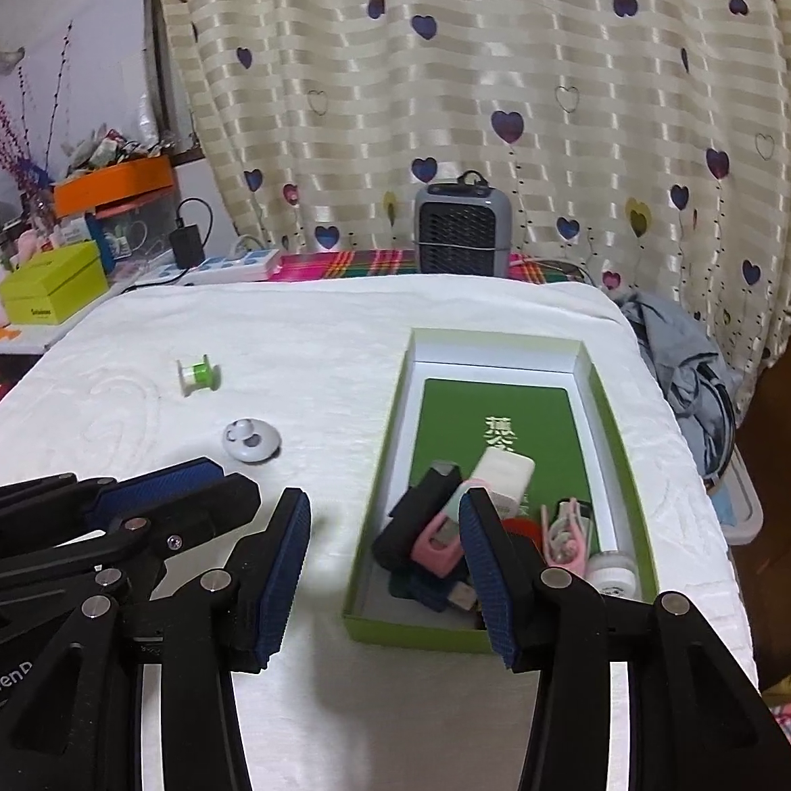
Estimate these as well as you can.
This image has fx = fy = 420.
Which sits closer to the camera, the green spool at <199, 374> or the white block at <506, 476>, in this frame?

the white block

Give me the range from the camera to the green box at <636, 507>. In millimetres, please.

187 mm

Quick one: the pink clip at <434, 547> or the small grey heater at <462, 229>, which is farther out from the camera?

the small grey heater

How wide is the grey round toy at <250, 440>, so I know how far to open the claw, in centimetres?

4.2 cm

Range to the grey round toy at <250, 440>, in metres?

0.276 m

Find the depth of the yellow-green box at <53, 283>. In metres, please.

0.555 m

